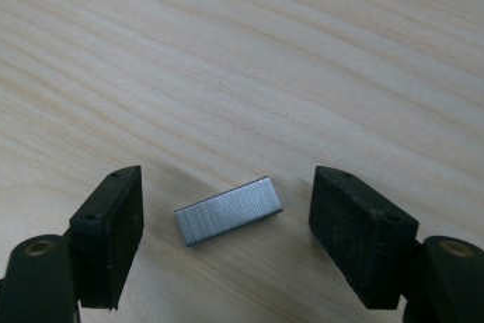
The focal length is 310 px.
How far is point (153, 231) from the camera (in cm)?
11.1
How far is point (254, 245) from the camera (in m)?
0.106
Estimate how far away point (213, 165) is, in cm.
11.3
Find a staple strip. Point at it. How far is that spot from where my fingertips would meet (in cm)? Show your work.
Where the fingertips would meet: at (225, 186), depth: about 11.2 cm
Staple strip: at (227, 209), depth: about 9.9 cm
Ahead = object depth - fingertip depth = 9.9 - 11.2 = -1.3 cm
Right of the fingertips: about 0.0 cm
Down from the fingertips: about 0.7 cm
Distance = sqrt(ahead^2 + right^2 + down^2) = sqrt((-1.3)^2 + 0.0^2 + 0.7^2) = 1.5 cm
